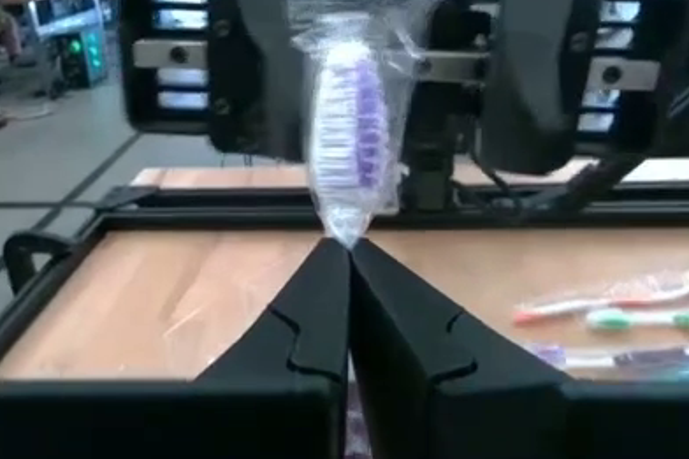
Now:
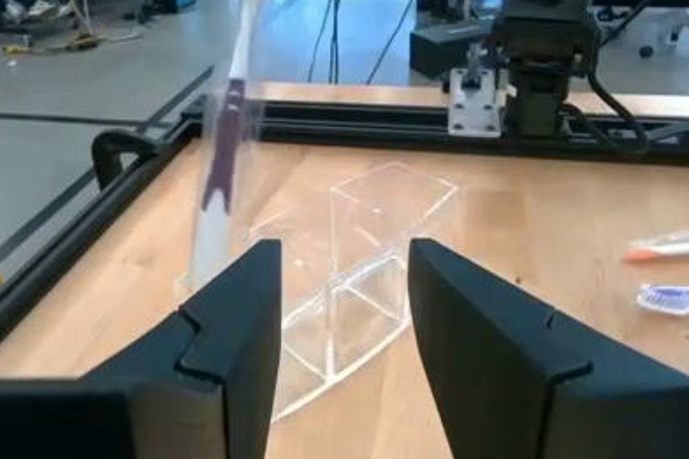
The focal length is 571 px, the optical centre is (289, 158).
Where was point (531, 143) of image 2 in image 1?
[425, 217]
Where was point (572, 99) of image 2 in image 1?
[457, 174]
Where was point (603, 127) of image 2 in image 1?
[487, 198]
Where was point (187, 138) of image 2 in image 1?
[101, 232]
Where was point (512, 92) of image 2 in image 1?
[405, 171]
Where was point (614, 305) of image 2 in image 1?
hidden
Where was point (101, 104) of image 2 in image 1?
[10, 186]
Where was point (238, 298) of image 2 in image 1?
on the gripper
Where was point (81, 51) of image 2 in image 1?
out of view
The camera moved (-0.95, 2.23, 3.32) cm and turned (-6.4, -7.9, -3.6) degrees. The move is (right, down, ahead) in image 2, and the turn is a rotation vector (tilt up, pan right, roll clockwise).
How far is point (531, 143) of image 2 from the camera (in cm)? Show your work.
Match in image 1: (425, 217)
Lens distortion: small
Without the rotation = (425, 217) rotated by (6.4, 7.9, 3.6) degrees = (508, 165)
Disparity in x = 508 - 531 = -23 px
Pixels from centre = 508 - 289 = 219 px
Depth = (focal length × move right - pixels from centre × move ahead) / disparity = (571 × (-0.95) - 219 × 3.32) / (-23) = (-542.45 - 727.08) / (-23) = -1269.53 / (-23) = 55.2 cm
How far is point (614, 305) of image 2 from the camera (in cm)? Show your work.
Match in image 1: hidden, so can't triangulate
Estimated depth ≈ 36.9 cm
